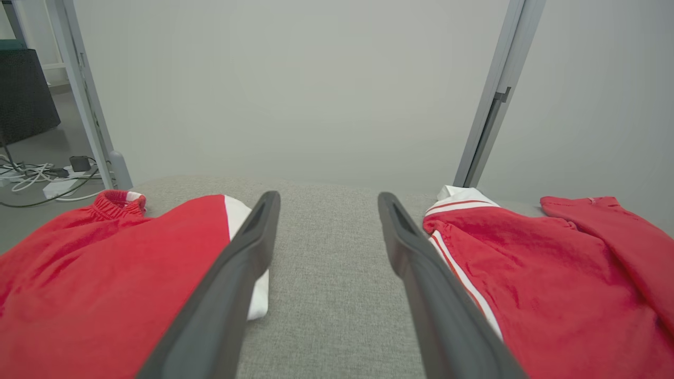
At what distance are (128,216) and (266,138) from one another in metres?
0.440

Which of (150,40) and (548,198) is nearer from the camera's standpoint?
(548,198)

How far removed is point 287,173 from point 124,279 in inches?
21.32

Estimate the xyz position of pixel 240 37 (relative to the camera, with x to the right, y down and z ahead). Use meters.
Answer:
(-0.214, -0.330, 0.568)

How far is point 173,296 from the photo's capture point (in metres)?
0.175

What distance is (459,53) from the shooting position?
542 mm

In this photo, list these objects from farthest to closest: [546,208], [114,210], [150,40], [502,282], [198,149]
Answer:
[198,149]
[150,40]
[546,208]
[114,210]
[502,282]

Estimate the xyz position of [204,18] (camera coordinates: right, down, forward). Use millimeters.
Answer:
(-291, -368, 556)

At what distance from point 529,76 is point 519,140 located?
14.9 cm

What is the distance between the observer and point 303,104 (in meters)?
0.626

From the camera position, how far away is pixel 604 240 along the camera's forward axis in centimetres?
25.4

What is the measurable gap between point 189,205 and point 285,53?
446 mm

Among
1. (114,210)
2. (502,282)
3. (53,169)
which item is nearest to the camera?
(502,282)

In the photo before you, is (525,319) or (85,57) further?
(85,57)

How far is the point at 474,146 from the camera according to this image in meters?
0.638

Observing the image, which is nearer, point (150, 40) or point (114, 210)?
point (114, 210)

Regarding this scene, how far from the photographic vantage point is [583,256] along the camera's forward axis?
24.7 cm

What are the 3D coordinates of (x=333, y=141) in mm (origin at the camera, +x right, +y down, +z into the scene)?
(-7, -109, 663)

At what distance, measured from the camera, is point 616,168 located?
24.30 inches

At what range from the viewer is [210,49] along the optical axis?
585 millimetres

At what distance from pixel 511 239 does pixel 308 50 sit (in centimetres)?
52.8

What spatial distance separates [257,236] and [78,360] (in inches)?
6.00

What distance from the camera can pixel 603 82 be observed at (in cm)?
53.4
